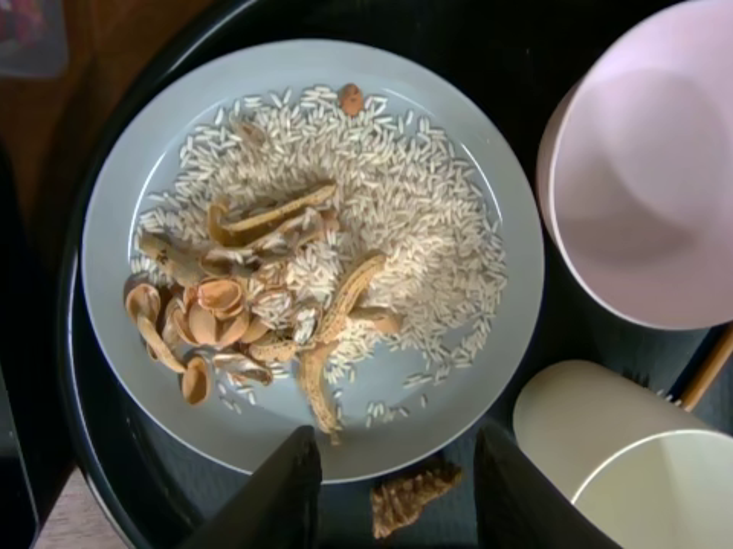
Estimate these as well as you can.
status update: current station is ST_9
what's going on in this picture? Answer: a gripper is over a dark tray holding a pale plate of rice and empty nut shells, with a pink cup or bowl and a cream cup off to the right.
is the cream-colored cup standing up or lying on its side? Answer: it's lying on its side.
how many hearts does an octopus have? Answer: an octopus has three hearts.
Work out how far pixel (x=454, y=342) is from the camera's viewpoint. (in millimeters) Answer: ~234 mm.
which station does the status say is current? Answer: ST_9
